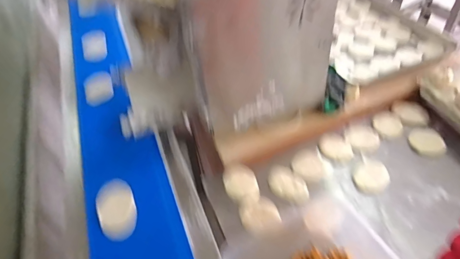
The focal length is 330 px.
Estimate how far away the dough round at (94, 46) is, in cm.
129.3
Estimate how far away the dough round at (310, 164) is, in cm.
86.3
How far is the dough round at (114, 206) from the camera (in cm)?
75.2
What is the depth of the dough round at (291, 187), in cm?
82.2
